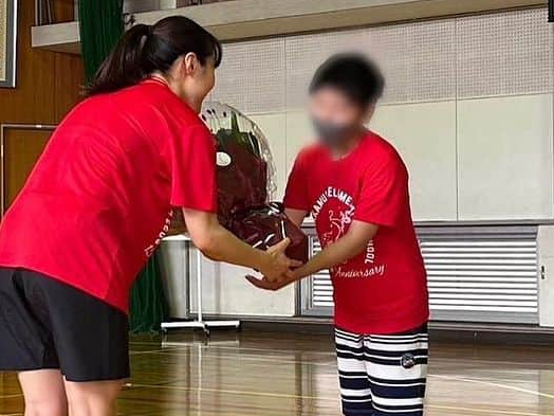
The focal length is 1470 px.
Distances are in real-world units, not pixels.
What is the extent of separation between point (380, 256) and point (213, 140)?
73cm

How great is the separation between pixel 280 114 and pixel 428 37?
168 cm

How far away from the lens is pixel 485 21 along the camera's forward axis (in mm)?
11894

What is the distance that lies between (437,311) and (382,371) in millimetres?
8423

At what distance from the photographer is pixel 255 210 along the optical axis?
12.9 ft

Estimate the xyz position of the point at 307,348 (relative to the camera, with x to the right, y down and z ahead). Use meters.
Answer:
(0.23, 1.08, 11.26)

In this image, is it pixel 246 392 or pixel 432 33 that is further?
pixel 432 33

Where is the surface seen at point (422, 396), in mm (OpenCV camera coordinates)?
(387, 501, 3923)

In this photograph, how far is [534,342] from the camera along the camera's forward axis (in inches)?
459

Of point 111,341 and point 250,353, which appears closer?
point 111,341

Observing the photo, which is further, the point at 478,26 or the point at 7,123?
the point at 7,123

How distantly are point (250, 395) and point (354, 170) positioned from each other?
3.98 meters

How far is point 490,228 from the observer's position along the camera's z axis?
11847 millimetres

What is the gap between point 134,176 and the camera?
10.9ft

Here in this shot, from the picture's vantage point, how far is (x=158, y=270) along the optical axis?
13.5m

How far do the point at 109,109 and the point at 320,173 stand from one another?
853mm

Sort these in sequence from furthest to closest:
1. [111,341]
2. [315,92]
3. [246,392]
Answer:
[246,392]
[315,92]
[111,341]

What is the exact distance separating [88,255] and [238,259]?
391 mm

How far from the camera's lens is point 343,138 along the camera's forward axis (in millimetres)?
3951

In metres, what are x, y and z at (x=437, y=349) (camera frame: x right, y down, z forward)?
(1.20, 1.07, 11.08)

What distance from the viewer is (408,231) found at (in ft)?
13.1

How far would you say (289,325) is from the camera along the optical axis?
1319cm

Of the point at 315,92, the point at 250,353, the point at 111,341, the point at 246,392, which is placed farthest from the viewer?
the point at 250,353
